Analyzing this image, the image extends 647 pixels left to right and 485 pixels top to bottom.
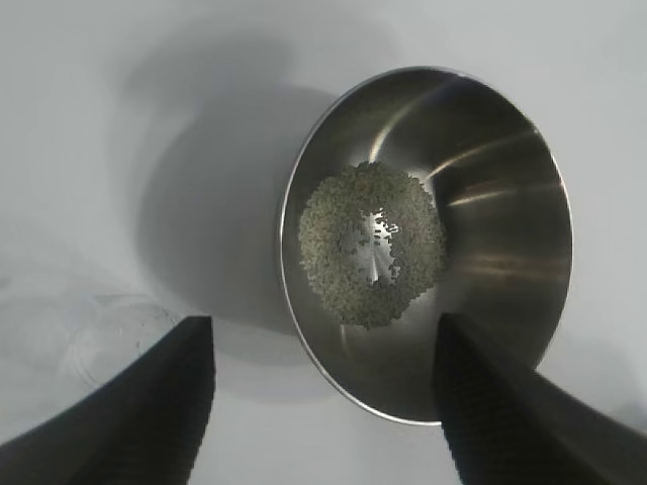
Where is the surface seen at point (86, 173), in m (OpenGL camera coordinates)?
(-0.148, 0.034, -0.320)

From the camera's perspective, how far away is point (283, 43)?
1.248 ft

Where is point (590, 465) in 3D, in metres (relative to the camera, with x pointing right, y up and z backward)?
(0.032, -0.029, -0.064)

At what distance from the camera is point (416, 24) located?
42.8 cm

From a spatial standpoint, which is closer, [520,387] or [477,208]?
[520,387]

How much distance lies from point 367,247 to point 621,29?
1.150 feet

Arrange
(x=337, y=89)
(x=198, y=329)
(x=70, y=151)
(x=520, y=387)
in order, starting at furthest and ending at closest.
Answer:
(x=337, y=89)
(x=70, y=151)
(x=198, y=329)
(x=520, y=387)

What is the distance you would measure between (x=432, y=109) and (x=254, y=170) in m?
0.127

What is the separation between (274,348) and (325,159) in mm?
136

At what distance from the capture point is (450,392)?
4.39 inches

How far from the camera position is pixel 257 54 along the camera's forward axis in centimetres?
37.1

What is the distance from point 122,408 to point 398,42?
0.392m

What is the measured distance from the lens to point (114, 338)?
32.3 centimetres

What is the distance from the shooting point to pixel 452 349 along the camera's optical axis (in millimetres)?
109

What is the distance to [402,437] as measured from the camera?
40.3 centimetres

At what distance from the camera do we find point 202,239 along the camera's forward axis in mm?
348

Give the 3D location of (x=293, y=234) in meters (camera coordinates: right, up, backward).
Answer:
(-0.025, -0.004, -0.365)

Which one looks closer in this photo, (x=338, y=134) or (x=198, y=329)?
(x=198, y=329)

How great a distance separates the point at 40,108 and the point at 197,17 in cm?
11.7

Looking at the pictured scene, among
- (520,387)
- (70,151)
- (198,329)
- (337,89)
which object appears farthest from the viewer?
(337,89)

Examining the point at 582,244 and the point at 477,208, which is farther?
the point at 582,244

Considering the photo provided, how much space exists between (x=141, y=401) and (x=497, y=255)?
317 millimetres

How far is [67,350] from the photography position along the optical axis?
31.2 cm
